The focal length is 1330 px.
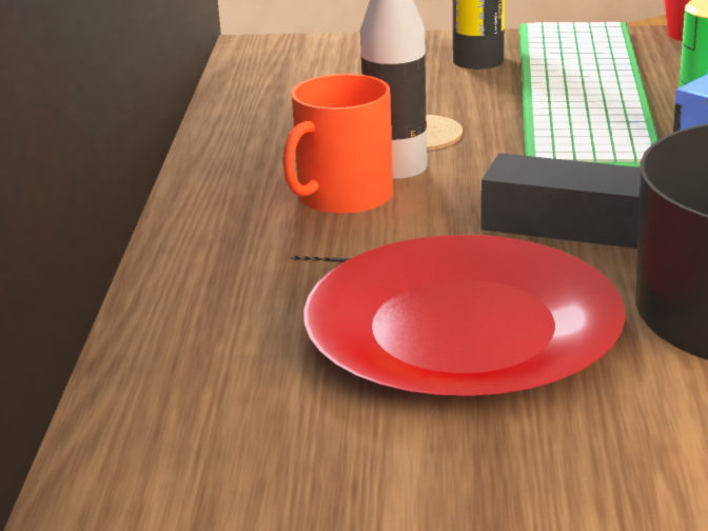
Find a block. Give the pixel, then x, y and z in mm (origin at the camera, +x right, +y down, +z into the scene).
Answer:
(562, 199), at (177, -56, 1126)

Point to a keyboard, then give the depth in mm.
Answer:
(584, 94), 1407 mm

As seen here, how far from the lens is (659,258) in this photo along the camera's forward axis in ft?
3.18

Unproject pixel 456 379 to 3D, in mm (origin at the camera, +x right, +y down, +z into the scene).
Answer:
(73, 81, 938)

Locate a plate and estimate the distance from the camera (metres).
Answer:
[464, 315], 1.029 metres

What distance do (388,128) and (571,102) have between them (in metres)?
0.27

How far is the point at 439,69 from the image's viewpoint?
1536 mm

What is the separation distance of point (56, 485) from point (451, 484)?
25.6 cm

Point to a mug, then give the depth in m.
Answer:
(340, 143), 1.176 m

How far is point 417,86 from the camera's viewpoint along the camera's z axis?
123.6 centimetres

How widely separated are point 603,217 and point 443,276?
5.97 inches

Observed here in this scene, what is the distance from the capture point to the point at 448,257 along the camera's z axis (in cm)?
109.8

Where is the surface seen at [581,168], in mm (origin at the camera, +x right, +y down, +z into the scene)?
(198, -85, 1157)

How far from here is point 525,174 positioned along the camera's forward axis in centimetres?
115.0

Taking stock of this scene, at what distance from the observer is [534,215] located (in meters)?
1.14

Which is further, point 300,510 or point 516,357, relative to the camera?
point 516,357

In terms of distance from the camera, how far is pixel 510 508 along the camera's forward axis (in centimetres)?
82.5

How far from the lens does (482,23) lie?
1504 mm
